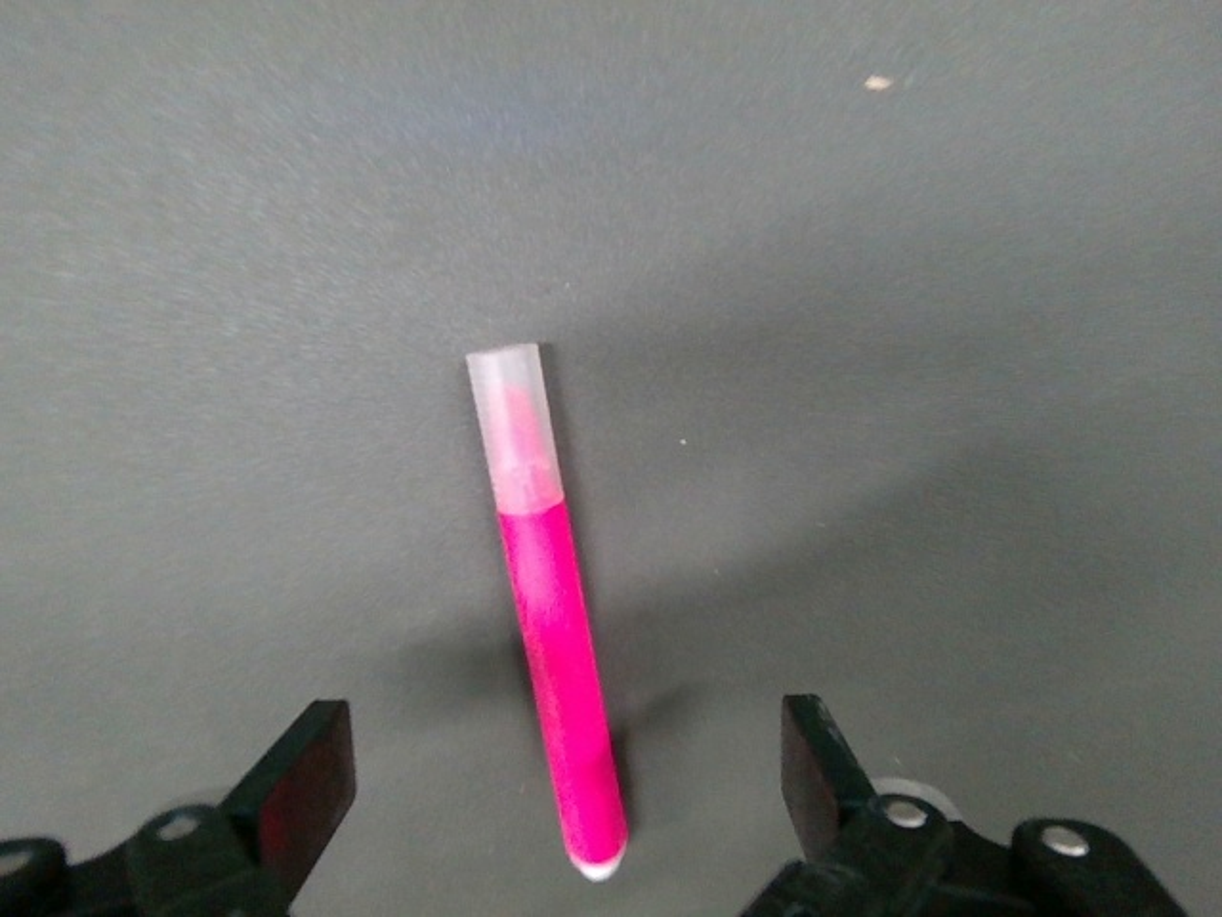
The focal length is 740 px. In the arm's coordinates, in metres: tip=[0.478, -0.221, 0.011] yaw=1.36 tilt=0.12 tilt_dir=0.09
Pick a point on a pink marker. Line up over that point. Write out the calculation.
Pink marker: pixel (543, 631)
Spot straight below the gripper: (571, 720)
Gap right in the image ≈ -0.006 m
Gap up in the image ≈ 0.023 m
Image right, in the arm's axes = (cos(yaw), sin(yaw)) = (cos(1.36), sin(1.36)) = (0.209, 0.978)
Image up, in the arm's axes = (-sin(yaw), cos(yaw)) = (-0.978, 0.209)
Move = gap right × image right + gap up × image up = -0.006 × (0.209, 0.978) + 0.023 × (-0.978, 0.209) = (-0.024, -0.001) m
New position = tip + move = (0.478, -0.221) + (-0.024, -0.001) = (0.454, -0.222) m
Distance to move = √((-0.024)² + (-0.001)²) = 0.024 m
Already lined up (within 0.02 m)? 0.024 ≥ 0.02, so no
